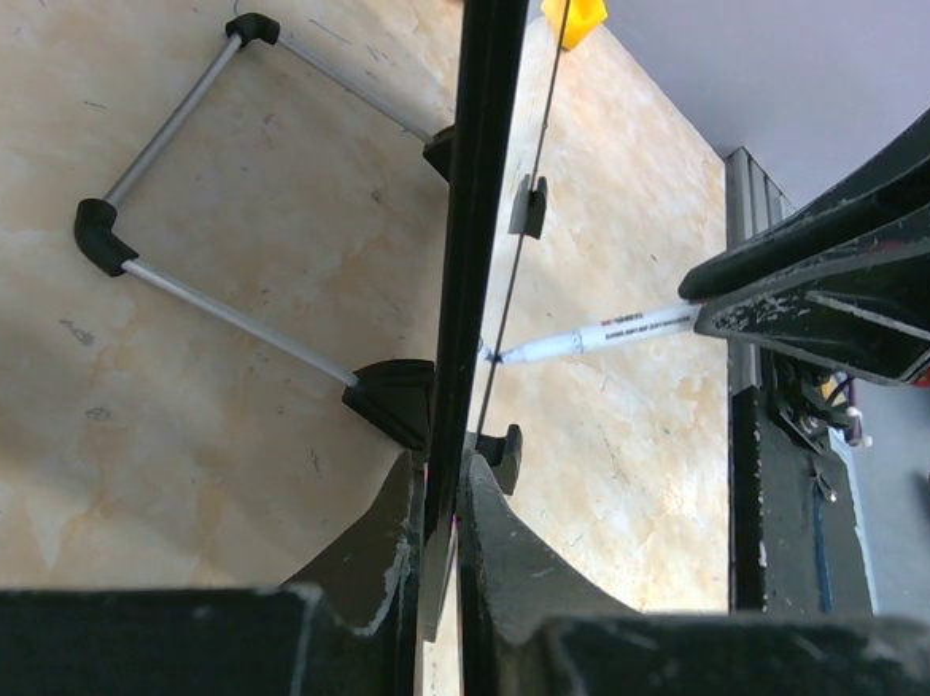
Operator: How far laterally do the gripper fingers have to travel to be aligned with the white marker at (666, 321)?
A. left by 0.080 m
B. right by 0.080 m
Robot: B
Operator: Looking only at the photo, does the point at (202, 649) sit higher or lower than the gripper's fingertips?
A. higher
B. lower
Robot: B
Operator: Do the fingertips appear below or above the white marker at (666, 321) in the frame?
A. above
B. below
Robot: B
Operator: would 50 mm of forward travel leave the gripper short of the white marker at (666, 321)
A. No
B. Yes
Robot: B
